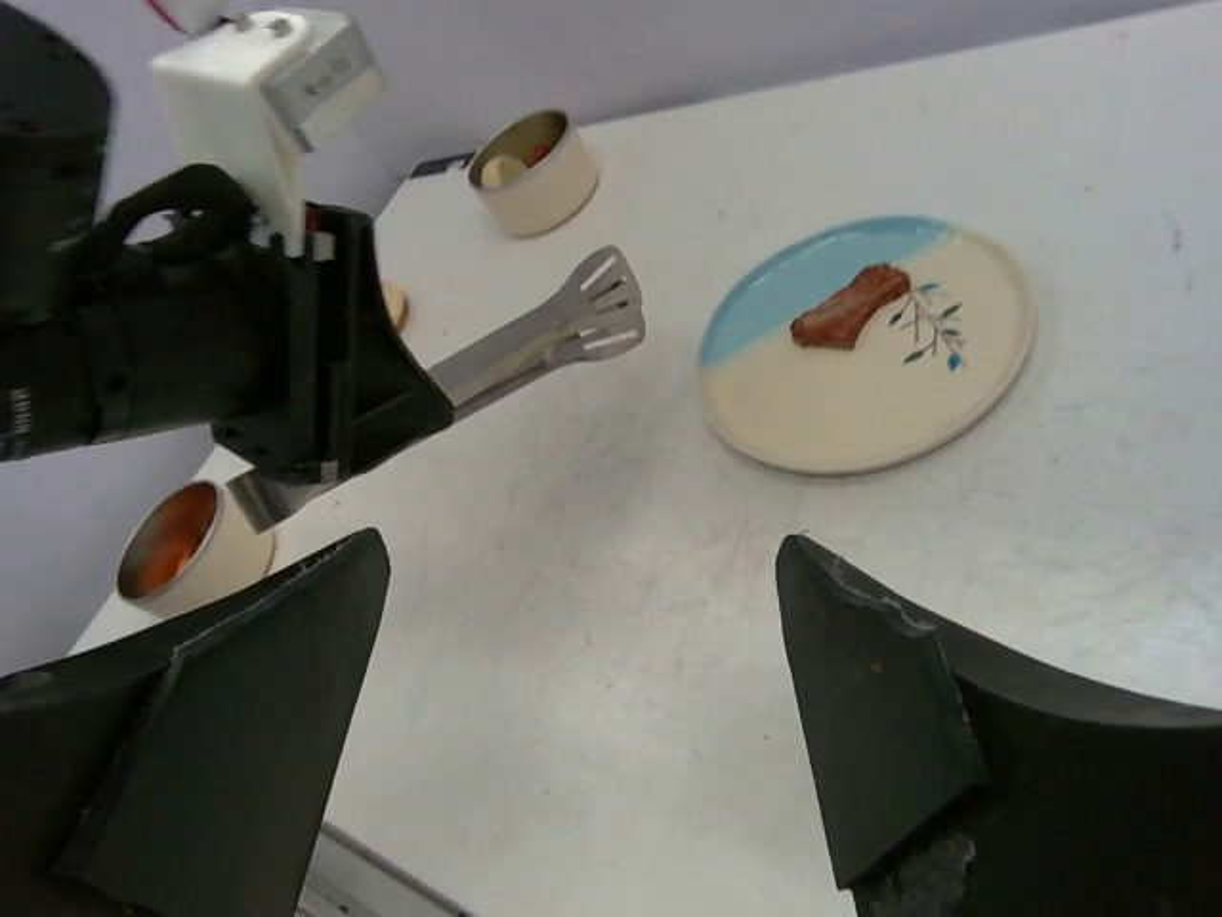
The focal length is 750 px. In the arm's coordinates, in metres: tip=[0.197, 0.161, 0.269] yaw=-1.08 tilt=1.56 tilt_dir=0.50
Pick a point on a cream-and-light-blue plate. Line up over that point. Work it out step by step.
Cream-and-light-blue plate: at (936, 358)
Spot straight below the gripper: (873, 829)
Offset right in the image ≈ 0.089 m
Offset up in the image ≈ 0.247 m
Image right, in the arm's axes = (cos(yaw), sin(yaw)) = (cos(-1.08), sin(-1.08)) = (0.471, -0.882)
Image up, in the arm's axes = (-sin(yaw), cos(yaw)) = (0.882, 0.471)
Move = offset right × image right + offset up × image up = 0.089 × (0.471, -0.882) + 0.247 × (0.882, 0.471) = (0.260, 0.038) m
New position = tip + move = (0.197, 0.161) + (0.260, 0.038) = (0.457, 0.199) m
Length of the move = √(0.260² + 0.038²) = 0.263 m
Lined up already (within 0.02 m)? 0.263 ≥ 0.02, so no
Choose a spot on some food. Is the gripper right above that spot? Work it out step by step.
Food: at (837, 319)
Spot straight below the gripper: (873, 829)
Offset right in the image ≈ 0.042 m (measured parallel to the ground, though from here the point appears left of the landing spot)
Offset up in the image ≈ 0.294 m
Image right, in the arm's axes = (cos(yaw), sin(yaw)) = (cos(-1.08), sin(-1.08)) = (0.471, -0.882)
Image up, in the arm's axes = (-sin(yaw), cos(yaw)) = (0.882, 0.471)
Move = offset right × image right + offset up × image up = 0.042 × (0.471, -0.882) + 0.294 × (0.882, 0.471) = (0.279, 0.101) m
New position = tip + move = (0.197, 0.161) + (0.279, 0.101) = (0.476, 0.262) m
Length of the move = √(0.279² + 0.101²) = 0.297 m
Lined up (within 0.02 m)? 0.297 ≥ 0.02, so no
